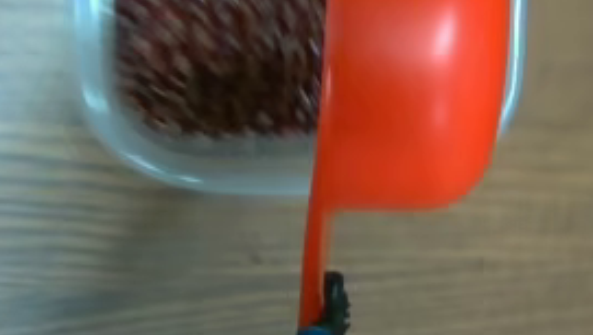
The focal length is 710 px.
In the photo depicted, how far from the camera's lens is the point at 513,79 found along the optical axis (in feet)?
1.131

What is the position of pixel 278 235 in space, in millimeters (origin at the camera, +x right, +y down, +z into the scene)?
(-7, 31, 323)

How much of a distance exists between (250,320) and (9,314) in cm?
10.1

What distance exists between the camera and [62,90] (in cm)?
29.0

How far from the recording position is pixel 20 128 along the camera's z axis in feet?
0.943

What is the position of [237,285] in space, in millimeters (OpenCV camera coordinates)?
(-26, 53, 321)

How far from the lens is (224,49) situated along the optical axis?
0.862 ft

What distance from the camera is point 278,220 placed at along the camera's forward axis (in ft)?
1.057

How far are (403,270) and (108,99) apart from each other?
0.178 m

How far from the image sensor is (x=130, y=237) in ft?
1.001

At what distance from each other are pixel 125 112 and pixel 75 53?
0.064 meters

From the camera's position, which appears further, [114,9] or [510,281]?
[510,281]

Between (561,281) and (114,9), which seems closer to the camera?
(114,9)

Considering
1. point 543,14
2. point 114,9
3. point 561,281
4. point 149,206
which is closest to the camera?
point 114,9

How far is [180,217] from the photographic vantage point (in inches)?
12.19

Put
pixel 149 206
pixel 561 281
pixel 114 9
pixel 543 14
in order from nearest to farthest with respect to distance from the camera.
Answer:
pixel 114 9, pixel 149 206, pixel 543 14, pixel 561 281

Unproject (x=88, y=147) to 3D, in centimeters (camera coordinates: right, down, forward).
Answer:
(-8.4, -0.8, 29.6)

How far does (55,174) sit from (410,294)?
17.3 centimetres

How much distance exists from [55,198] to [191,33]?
0.094 m

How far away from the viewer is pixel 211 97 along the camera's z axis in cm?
26.2

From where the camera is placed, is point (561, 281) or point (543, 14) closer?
point (543, 14)

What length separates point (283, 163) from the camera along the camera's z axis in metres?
0.281
